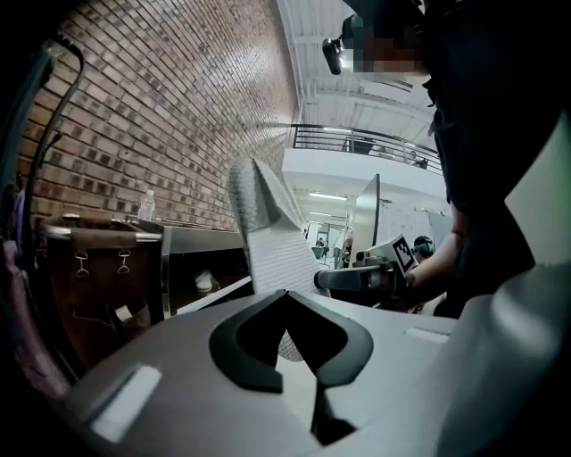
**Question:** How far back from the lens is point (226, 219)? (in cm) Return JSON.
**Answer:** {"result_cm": 128.3}

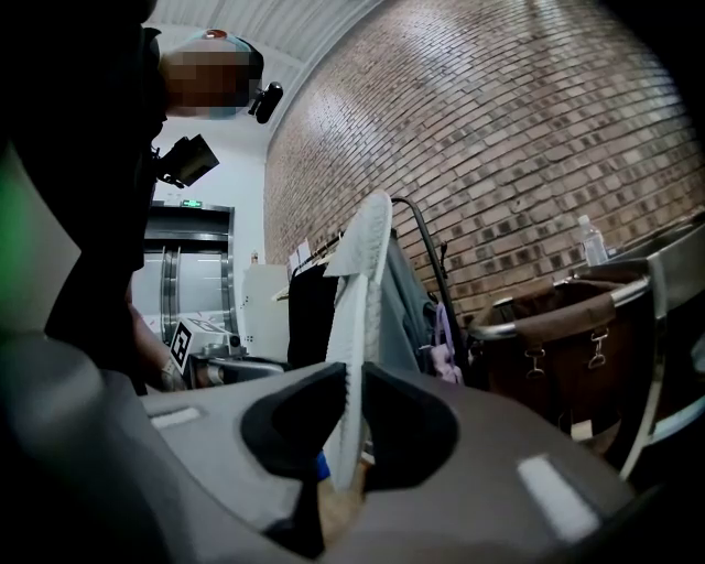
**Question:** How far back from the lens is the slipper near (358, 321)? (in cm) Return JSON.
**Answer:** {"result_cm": 11.5}

